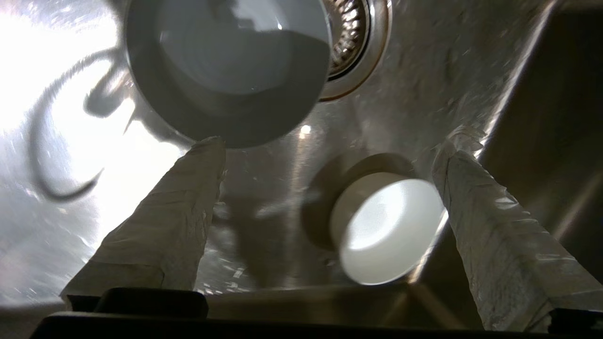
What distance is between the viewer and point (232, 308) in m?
0.30

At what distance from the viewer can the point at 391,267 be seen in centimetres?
33.9

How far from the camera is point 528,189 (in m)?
0.32

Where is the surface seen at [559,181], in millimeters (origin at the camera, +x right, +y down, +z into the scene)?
(256, 10, 298)

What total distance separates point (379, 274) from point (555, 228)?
0.18 meters

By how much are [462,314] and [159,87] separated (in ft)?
1.31

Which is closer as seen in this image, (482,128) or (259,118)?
(259,118)

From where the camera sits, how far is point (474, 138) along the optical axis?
35.8cm

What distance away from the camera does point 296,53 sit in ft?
0.81

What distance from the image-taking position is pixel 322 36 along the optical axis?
24.2cm

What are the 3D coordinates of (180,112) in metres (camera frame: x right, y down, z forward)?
(-0.089, -0.043, 0.221)

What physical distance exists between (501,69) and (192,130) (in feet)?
1.10

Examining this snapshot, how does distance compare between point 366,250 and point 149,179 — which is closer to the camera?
point 149,179

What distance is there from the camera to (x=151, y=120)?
225 millimetres

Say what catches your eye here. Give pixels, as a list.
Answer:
- drain strainer (351, 35)

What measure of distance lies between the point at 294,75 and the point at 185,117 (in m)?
0.09

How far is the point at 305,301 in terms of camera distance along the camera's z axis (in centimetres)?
32.9
